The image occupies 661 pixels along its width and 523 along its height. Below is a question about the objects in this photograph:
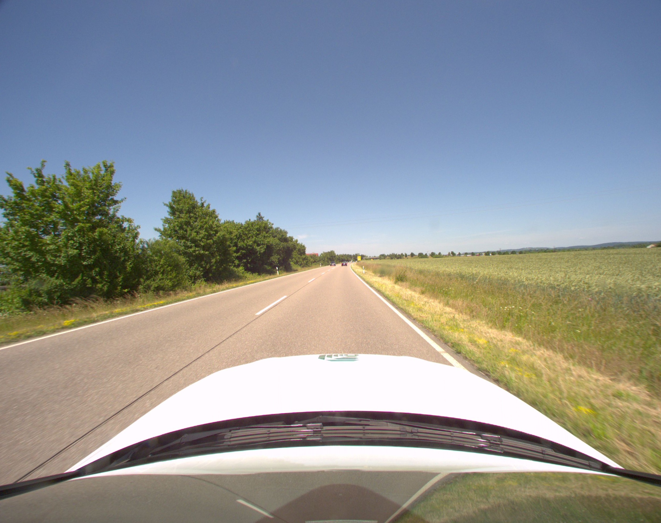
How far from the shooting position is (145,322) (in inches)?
265

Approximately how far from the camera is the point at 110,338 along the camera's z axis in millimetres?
5179

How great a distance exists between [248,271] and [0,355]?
25.7 m

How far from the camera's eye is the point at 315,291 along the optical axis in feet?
42.8

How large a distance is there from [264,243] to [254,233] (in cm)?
181

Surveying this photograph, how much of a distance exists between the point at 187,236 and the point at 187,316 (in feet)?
45.1

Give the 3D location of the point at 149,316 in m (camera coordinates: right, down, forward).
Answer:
(-5.66, 1.68, 7.55)

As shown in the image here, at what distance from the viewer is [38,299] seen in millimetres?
10332

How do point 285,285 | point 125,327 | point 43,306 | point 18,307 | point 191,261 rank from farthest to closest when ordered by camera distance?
point 191,261
point 285,285
point 43,306
point 18,307
point 125,327

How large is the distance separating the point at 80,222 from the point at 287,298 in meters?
9.26

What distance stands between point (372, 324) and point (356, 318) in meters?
0.67

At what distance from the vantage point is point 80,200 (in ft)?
36.7

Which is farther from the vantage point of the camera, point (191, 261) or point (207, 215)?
point (207, 215)

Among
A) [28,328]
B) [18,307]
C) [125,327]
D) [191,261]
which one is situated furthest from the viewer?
[191,261]

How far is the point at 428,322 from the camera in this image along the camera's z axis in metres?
5.76

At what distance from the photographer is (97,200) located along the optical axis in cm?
1164

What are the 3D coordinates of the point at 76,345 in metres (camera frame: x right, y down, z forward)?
(-5.06, 1.65, 4.84)

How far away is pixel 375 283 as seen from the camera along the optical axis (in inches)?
668

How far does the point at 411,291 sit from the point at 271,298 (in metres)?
7.33

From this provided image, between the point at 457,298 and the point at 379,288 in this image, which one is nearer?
the point at 457,298

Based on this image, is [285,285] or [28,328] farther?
[285,285]

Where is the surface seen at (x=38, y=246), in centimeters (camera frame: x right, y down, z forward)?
(-1157, -53, 963)

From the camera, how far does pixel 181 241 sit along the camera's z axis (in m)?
18.5
